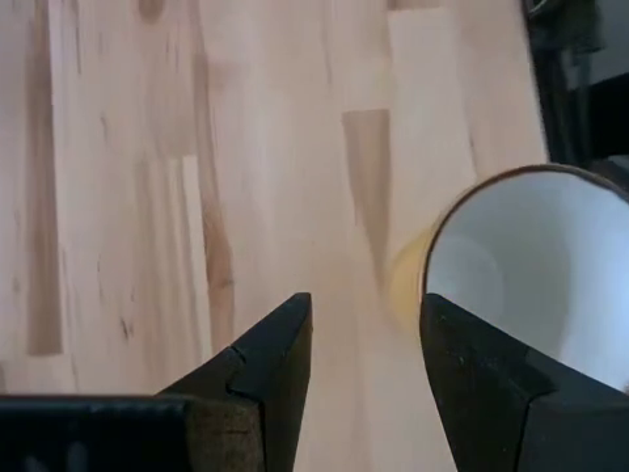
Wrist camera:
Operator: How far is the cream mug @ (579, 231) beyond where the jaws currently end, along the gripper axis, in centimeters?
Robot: 6.7
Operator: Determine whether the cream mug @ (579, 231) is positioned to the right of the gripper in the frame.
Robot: Yes.
